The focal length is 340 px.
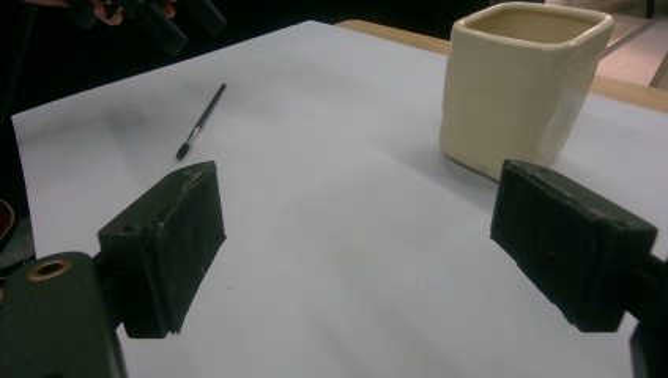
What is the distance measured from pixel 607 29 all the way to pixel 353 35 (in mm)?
419

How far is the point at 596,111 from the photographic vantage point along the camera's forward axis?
1.103 ft

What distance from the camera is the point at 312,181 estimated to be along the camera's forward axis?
294 mm

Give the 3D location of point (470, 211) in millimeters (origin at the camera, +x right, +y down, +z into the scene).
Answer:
(100, 17, 250)

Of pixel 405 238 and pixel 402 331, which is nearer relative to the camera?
pixel 402 331

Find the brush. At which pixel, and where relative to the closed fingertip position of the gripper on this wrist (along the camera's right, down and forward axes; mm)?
[200, 122], offset (-160, -83, 277)

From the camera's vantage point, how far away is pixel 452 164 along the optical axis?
29.4 centimetres

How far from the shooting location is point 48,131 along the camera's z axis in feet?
1.365

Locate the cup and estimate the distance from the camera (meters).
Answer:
[517, 87], 0.216 meters

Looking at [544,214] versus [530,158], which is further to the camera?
[530,158]

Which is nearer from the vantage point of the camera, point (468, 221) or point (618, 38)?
point (468, 221)

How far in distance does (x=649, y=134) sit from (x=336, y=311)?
0.317 m

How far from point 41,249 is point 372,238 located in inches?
10.05

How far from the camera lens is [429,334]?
0.607 ft

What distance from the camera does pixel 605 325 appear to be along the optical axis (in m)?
0.072

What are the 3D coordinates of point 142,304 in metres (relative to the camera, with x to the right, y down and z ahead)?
(-0.039, 0.024, 0.069)

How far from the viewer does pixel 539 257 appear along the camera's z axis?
8.4 centimetres

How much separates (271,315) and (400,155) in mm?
180

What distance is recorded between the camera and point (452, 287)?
20.5cm
